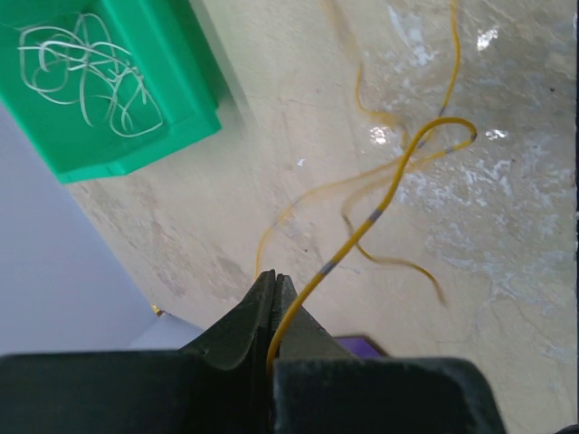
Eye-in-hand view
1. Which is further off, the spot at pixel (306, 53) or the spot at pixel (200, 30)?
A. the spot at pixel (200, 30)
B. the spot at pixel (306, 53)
A.
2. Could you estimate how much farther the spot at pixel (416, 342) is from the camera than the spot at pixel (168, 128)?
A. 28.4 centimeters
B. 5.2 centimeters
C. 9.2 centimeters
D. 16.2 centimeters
B.
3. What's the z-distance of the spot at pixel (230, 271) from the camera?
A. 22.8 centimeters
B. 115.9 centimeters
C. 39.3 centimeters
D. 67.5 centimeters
C.
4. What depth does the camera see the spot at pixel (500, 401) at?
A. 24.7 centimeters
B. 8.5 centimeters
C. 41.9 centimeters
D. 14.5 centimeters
A.
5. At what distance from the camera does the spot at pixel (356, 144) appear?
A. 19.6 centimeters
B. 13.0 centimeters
A.
